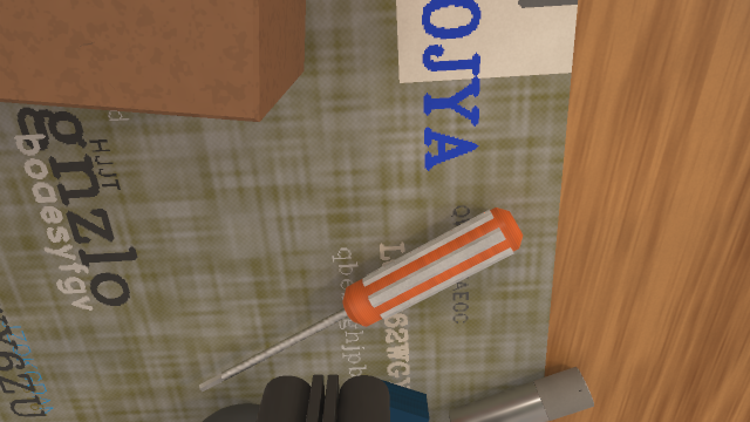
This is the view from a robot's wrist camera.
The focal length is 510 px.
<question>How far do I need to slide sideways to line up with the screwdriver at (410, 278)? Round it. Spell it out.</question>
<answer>Two centimetres to the right.</answer>
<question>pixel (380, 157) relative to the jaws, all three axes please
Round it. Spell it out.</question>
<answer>One centimetre to the right, three centimetres up, seven centimetres forward.</answer>
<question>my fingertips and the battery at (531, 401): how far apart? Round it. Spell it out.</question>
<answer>Ten centimetres.</answer>
